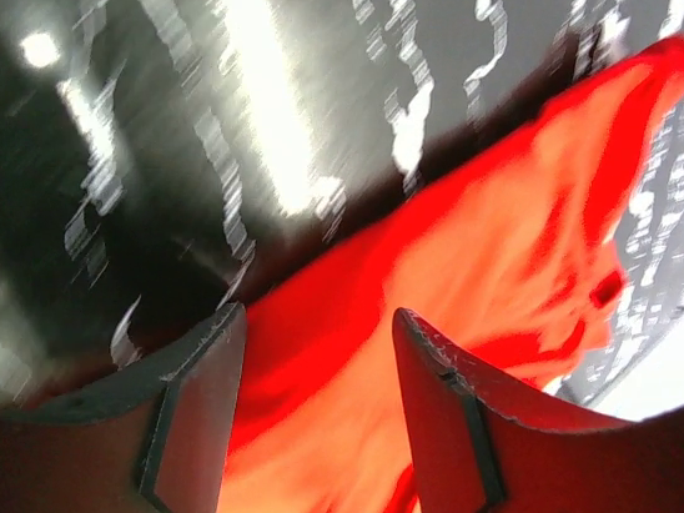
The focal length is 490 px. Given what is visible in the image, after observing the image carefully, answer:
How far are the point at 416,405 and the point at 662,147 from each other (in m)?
0.28

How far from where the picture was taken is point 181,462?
0.09 meters

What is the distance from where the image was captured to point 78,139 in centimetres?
10.2

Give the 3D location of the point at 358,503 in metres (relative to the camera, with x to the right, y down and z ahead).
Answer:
(0.007, 0.111, 0.219)

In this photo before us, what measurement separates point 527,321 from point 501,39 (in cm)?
14.7

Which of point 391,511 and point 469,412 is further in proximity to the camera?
point 391,511

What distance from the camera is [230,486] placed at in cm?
14.9

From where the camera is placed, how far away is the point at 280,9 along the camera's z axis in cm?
11.8

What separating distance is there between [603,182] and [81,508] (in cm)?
24.6

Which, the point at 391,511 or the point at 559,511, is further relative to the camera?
the point at 391,511

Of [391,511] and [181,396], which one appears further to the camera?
[391,511]

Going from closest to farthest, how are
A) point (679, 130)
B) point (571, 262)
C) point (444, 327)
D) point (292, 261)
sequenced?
1. point (292, 261)
2. point (444, 327)
3. point (571, 262)
4. point (679, 130)

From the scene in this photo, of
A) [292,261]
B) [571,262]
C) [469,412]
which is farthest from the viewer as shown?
[571,262]

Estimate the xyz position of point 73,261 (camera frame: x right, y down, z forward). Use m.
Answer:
(-0.064, 0.001, 0.113)

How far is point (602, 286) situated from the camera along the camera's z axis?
1.047 feet

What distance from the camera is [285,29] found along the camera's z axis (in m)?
0.12

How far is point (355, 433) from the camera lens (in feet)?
0.60

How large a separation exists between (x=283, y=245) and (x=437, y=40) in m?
0.08

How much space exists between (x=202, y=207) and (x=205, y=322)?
3.1cm

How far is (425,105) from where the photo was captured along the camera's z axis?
163mm

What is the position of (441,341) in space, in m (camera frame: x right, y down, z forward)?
(0.022, 0.019, 0.112)

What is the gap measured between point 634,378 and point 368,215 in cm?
52.9

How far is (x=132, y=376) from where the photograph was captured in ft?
0.28
